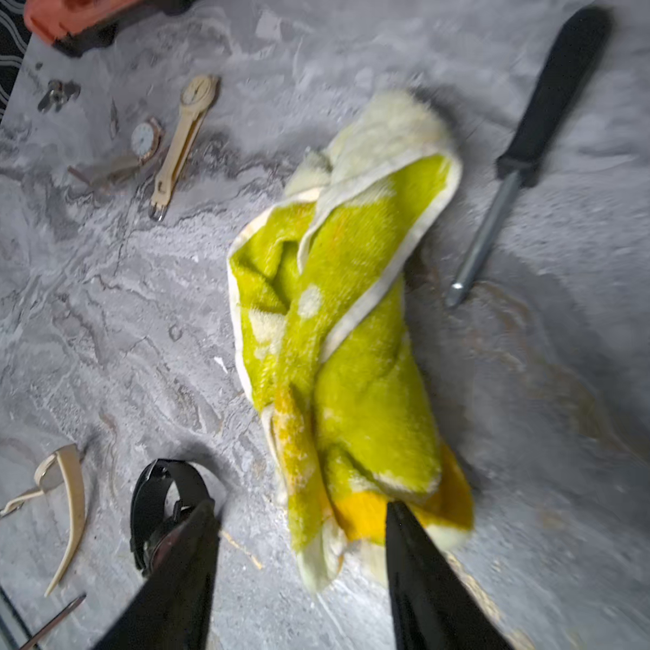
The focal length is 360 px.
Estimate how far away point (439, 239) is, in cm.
19.6
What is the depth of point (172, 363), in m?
0.27
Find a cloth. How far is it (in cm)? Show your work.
Location: (327, 369)
Opposite edges: (342, 131), (355, 545)
Size in the image = sqrt((355 - 342)**2 + (545 - 131)**2) = 414 px
Real size ~ 20.8 cm
Depth = focal length * real size / size in the image = 360 * 20.8 / 414 = 18.1 cm
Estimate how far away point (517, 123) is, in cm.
18.7
